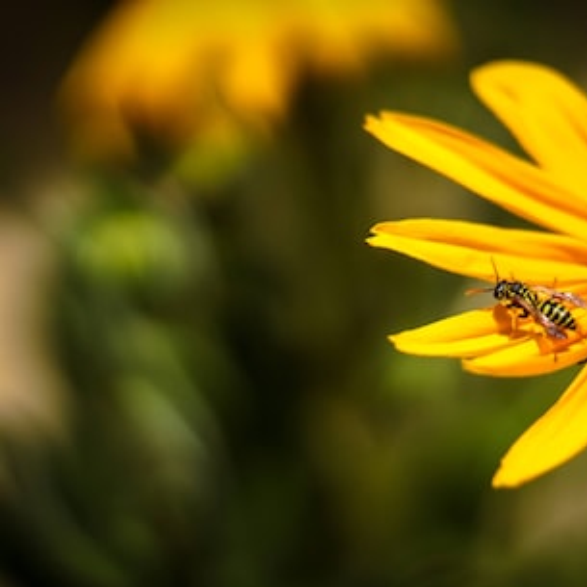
Prompt: how far the yellow petal at (493, 176) from the hoverfly at (537, 305)
Give it in inches.
Response: 0.7

Prompt: Calculate the distance from pixel (564, 433) to pixel (578, 330). Give it in inches.
Response: 0.5

Prompt: Find the distance between the hoverfly and the camera. Give it in inches.
Response: 7.9

Prompt: Range to the yellow petal at (493, 176) (inches)?
Response: 8.4

Prompt: How much distance separates the camera from pixel (578, 330) (inches)?
Response: 8.0

